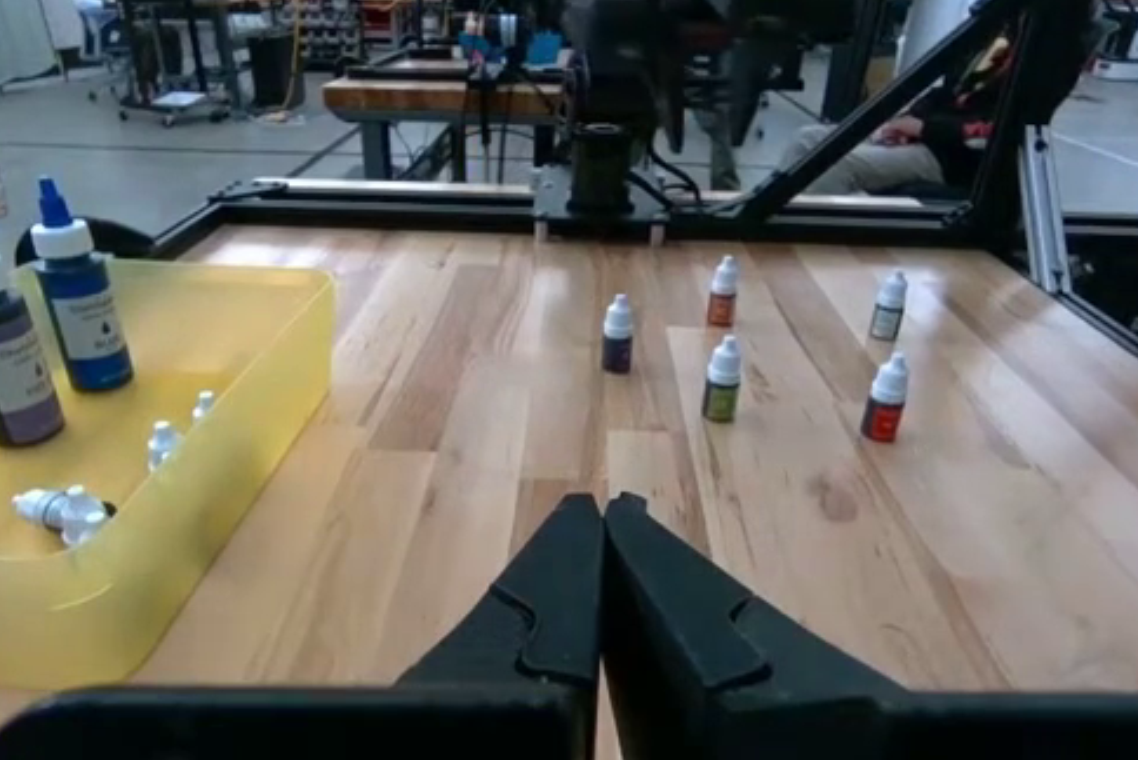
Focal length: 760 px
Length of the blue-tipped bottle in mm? 121 millimeters
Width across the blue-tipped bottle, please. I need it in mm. 36 millimeters
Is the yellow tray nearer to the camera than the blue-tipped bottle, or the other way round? the yellow tray
